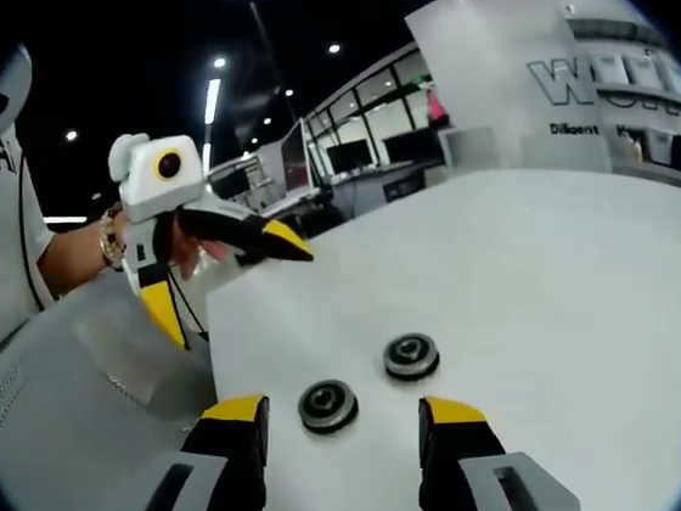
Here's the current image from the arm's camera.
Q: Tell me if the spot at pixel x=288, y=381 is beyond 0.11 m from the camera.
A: yes
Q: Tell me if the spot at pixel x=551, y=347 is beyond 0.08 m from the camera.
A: yes
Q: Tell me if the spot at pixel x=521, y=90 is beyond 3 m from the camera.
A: no
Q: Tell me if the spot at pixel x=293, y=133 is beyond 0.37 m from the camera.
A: yes
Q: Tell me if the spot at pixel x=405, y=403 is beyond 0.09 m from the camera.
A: yes
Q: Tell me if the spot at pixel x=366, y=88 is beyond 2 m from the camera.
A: yes
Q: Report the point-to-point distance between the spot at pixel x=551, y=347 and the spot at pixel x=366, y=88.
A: Looks like 4.292 m.
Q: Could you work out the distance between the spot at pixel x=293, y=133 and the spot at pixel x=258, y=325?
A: My estimate is 0.709 m.
